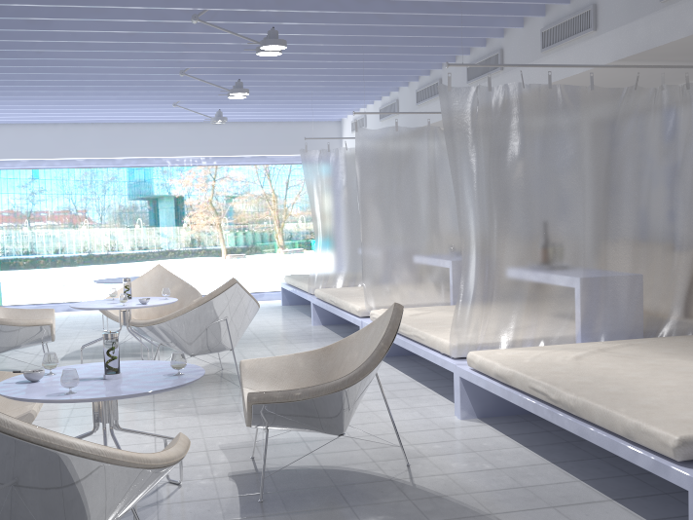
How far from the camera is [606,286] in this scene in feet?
16.7

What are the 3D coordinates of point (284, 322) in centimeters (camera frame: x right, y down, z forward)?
(-68, 69, 946)

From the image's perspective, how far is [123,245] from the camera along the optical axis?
13.1 meters

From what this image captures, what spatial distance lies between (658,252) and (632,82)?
1.42m

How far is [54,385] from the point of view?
3.40m

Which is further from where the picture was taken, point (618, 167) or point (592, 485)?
point (618, 167)

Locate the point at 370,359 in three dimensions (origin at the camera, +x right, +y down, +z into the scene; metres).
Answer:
(0.10, 0.42, 3.60)

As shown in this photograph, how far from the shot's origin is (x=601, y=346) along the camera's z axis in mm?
4628

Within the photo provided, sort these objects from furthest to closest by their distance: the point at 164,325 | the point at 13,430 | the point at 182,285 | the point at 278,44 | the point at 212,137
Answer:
the point at 212,137 > the point at 182,285 > the point at 164,325 > the point at 278,44 > the point at 13,430

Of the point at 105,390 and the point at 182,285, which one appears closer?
the point at 105,390

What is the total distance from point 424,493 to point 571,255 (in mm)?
1962

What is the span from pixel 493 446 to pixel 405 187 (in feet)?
10.5

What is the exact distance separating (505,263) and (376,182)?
225 cm

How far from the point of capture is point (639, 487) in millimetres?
3557

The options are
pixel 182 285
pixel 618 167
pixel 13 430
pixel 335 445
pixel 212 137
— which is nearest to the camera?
pixel 13 430

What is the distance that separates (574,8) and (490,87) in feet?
3.48

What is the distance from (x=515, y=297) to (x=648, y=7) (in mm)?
1725

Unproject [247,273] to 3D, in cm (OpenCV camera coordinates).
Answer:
(-155, 21, 1357)

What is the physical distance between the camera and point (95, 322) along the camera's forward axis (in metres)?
10.1

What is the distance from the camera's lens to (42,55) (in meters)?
6.77

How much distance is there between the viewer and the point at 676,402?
330cm

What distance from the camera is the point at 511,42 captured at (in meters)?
6.38

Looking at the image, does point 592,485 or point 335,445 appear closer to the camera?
point 592,485
